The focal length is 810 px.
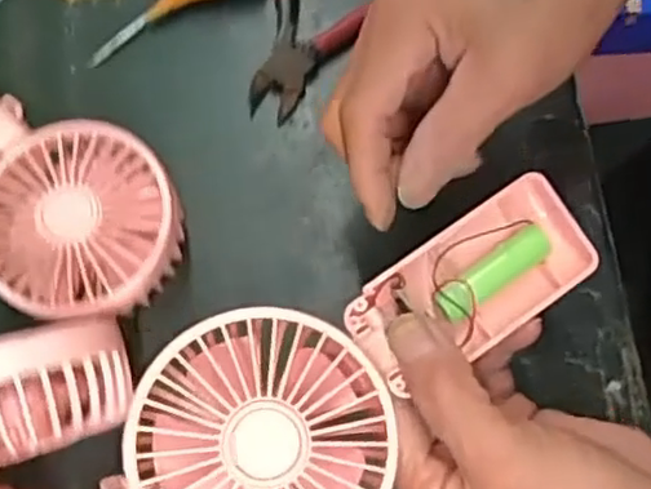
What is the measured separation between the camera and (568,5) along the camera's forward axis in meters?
0.287

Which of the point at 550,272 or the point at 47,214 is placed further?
the point at 47,214

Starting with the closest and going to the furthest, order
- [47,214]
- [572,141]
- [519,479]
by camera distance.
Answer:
[519,479] < [47,214] < [572,141]

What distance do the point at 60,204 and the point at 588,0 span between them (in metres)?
0.231

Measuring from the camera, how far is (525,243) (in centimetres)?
30.9

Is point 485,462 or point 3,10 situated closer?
point 485,462

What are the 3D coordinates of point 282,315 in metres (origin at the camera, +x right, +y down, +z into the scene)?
(-0.015, 0.024, 0.274)

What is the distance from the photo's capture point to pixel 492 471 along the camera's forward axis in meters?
0.259

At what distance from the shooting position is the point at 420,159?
29.9 cm

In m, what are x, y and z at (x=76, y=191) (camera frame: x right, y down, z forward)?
(-0.109, -0.023, 0.359)

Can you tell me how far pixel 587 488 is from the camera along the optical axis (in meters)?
0.254

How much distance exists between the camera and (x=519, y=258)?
0.307 m

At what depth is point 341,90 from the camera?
0.988 feet

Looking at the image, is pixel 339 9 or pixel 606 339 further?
pixel 339 9

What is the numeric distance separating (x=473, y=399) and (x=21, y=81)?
0.981ft

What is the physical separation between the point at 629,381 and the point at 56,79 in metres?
0.323

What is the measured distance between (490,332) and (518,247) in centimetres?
3.5

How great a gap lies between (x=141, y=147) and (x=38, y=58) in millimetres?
105

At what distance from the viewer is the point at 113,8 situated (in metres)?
0.433

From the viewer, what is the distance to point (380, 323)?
292mm

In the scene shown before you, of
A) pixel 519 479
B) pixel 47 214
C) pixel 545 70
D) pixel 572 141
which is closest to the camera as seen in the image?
pixel 519 479

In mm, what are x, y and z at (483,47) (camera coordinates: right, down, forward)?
(56, -70, 287)
